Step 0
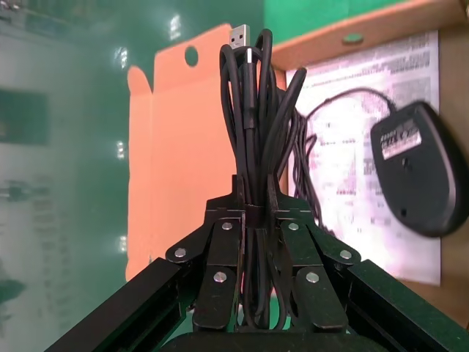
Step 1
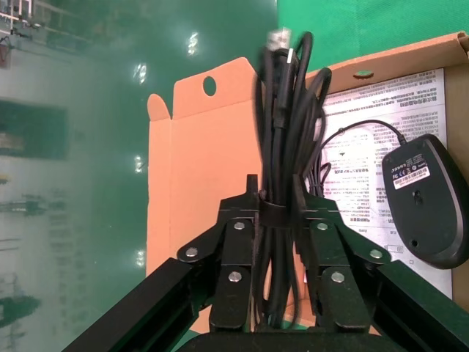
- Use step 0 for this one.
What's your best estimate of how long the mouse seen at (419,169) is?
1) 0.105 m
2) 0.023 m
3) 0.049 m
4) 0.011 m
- 1
